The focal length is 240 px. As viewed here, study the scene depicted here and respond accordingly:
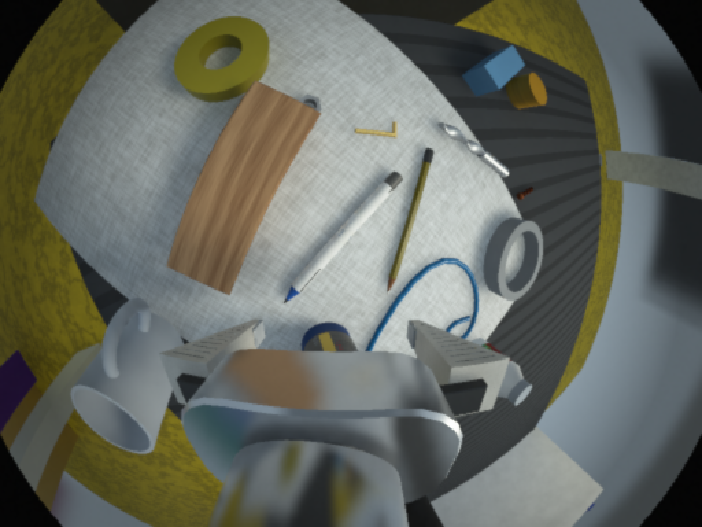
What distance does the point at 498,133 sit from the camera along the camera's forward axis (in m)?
0.207

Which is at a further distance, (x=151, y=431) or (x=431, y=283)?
(x=431, y=283)

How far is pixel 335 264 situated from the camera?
0.639 feet

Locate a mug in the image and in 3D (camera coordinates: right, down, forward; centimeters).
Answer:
(130, 380), at (-13.6, 7.2, 9.3)

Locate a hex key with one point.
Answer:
[380,132]

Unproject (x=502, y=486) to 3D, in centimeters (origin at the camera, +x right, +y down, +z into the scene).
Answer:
(61.5, 90.4, 54.2)

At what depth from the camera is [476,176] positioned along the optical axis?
0.212 m

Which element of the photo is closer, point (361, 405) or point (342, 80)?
point (361, 405)

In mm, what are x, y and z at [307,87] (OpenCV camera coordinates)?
(-32, -133, 147)

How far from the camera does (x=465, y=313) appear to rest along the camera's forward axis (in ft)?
0.853

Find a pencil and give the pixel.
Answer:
(410, 217)

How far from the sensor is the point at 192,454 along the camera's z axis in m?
0.960

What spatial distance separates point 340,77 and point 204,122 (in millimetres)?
109

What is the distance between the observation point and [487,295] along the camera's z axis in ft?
0.867

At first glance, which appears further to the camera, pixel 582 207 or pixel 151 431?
pixel 582 207

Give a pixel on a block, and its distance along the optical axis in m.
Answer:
(239,185), 0.126 m

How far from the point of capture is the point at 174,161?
5.28 inches

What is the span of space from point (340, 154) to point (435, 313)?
0.182 m

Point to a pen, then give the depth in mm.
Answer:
[344, 233], 179 mm

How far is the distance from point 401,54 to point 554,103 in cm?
29.0

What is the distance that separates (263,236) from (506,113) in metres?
0.292

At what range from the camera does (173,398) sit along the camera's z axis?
184 mm
